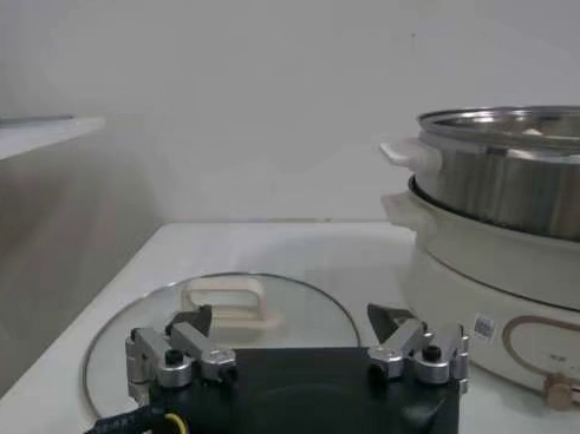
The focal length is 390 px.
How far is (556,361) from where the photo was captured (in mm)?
313

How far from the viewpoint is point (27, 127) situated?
1.637 ft

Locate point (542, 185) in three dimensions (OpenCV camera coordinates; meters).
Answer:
(0.181, -0.022, 0.286)

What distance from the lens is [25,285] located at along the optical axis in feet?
2.635

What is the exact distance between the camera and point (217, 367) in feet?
0.493

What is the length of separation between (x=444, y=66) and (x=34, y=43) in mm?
700

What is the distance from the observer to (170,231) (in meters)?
0.709

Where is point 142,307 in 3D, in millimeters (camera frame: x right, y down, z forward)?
(-184, 112, 471)

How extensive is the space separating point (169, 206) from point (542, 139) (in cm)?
62.4

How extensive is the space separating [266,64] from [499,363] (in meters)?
0.546

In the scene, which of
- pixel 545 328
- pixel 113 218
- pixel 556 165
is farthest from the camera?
pixel 113 218

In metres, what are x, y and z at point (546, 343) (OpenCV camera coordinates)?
(0.203, 0.101, 0.314)

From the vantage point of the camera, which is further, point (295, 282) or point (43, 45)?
point (43, 45)

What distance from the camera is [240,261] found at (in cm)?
59.5

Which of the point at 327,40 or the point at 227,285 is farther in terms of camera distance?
the point at 327,40

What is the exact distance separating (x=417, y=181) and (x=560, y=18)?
45.9 cm

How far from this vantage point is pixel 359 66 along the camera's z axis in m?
0.658

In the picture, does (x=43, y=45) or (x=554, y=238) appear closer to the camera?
(x=554, y=238)

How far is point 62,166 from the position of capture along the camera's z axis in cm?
71.8

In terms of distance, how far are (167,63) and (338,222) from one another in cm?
41.7

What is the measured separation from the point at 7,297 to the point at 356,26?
89.3cm

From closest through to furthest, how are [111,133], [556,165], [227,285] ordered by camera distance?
[556,165]
[227,285]
[111,133]

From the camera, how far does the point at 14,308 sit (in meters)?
0.823
